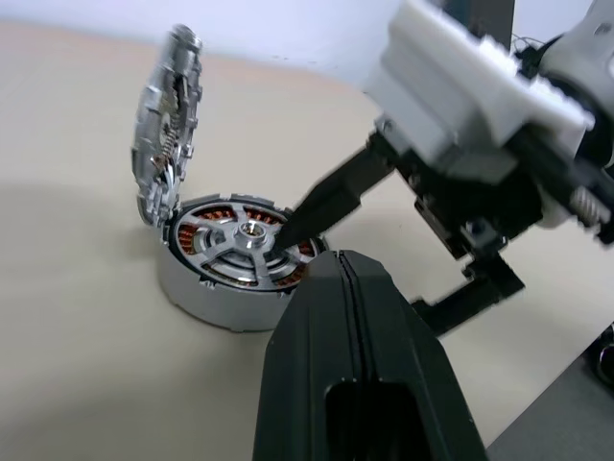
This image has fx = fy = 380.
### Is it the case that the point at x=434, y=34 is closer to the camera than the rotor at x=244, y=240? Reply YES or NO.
YES

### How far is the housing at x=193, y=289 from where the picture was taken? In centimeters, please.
17.6cm

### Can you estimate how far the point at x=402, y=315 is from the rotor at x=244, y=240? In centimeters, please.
13.7cm

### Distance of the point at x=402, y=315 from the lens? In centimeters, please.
6.9cm

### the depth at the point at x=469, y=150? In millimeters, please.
104mm

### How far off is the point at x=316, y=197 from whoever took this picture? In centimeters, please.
18.1cm

